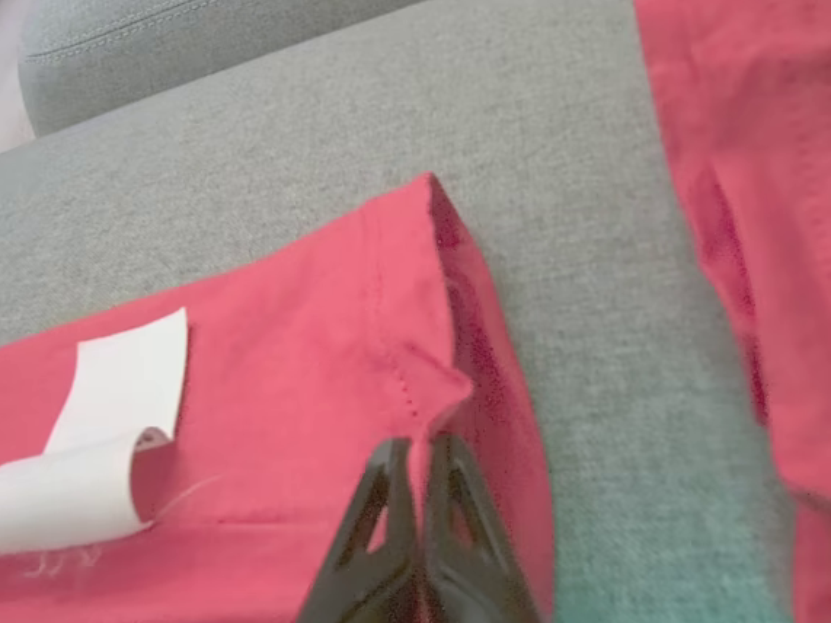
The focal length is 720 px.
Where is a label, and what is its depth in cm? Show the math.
Position in the image: (92, 463)
Edges: (32, 551), (187, 327)
Span in the image = sqrt((187 - 32)**2 + (551 - 327)**2) = 272 px
Actual span ~ 4.9 cm
Depth = focal length * actual span / span in the image = 720 * 4.9 / 272 = 13.0 cm
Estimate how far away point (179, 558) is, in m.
0.118
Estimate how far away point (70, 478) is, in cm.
11.8
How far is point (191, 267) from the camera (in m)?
0.189
